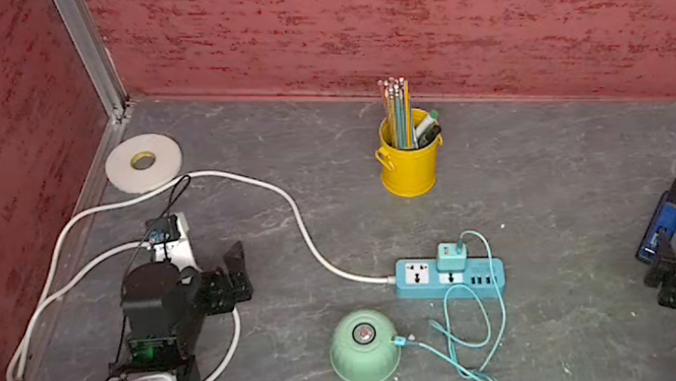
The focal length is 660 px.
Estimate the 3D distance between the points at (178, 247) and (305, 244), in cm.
25.5
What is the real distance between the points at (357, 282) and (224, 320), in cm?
19.9
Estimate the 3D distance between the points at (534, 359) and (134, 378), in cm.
53.1
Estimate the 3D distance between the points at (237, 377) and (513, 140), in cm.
60.4
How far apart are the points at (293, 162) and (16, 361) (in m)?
0.50
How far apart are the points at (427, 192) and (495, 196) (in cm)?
11.3
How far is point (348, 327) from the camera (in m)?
0.83
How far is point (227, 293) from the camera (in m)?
0.83
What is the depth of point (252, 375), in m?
0.91
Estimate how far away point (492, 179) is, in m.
1.12
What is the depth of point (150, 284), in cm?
70.5
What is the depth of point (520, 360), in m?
0.92
